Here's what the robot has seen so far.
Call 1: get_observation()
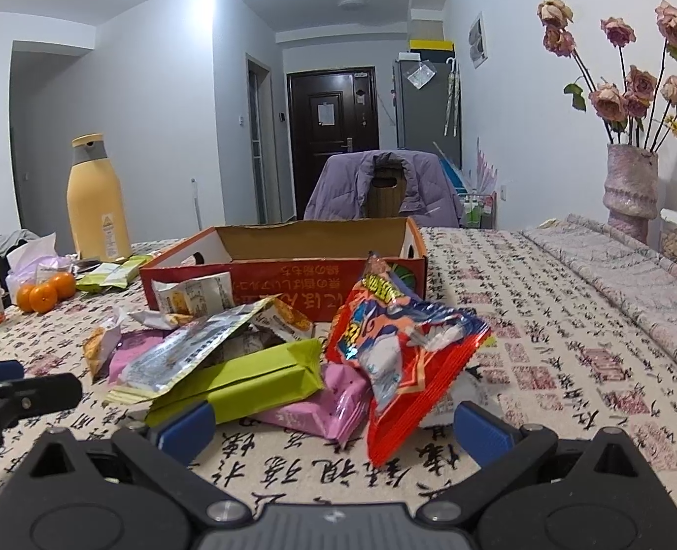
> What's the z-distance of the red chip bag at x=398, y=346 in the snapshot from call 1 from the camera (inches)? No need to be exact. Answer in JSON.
{"answer_in": 8}
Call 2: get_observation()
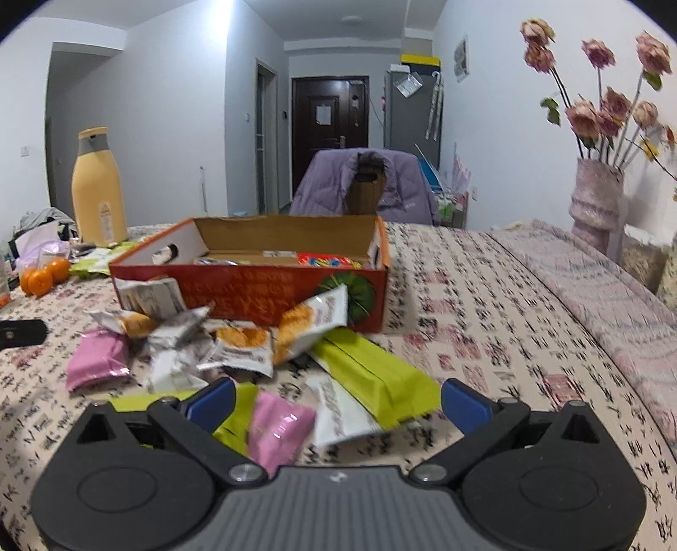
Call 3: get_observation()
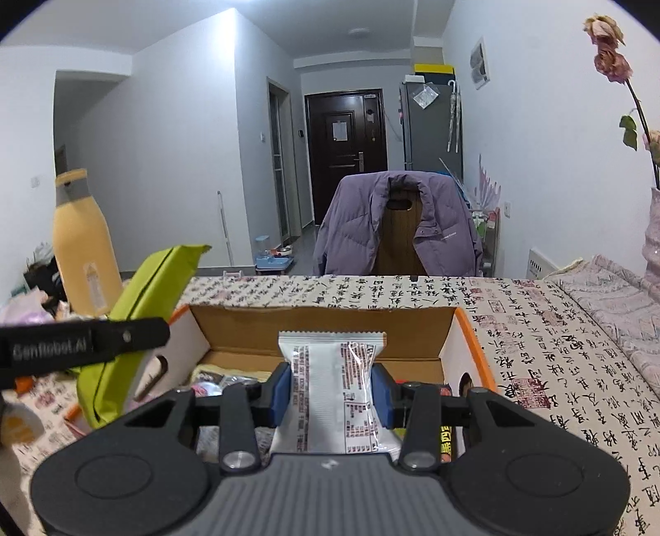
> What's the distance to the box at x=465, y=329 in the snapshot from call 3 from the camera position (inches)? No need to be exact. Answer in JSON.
{"answer_in": 11}
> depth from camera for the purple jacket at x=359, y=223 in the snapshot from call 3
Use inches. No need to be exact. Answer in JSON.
{"answer_in": 43}
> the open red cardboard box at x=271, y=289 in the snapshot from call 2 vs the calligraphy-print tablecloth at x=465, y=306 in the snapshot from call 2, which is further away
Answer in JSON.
{"answer": "calligraphy-print tablecloth"}
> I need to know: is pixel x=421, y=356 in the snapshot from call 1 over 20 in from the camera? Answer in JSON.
{"answer": false}
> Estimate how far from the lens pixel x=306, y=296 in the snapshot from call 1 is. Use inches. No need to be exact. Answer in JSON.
{"answer_in": 15}
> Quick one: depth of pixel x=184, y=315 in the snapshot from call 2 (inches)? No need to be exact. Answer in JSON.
{"answer_in": 11}
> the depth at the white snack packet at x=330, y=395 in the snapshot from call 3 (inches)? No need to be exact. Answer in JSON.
{"answer_in": 5}
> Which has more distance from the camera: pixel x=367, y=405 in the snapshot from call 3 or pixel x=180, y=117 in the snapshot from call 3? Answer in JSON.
{"answer": "pixel x=180, y=117 in the snapshot from call 3"}
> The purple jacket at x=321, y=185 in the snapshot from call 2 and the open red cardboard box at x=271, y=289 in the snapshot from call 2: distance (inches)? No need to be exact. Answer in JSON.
{"answer_in": 42}
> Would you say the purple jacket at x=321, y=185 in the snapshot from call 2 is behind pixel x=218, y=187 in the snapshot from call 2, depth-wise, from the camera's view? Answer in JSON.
{"answer": false}
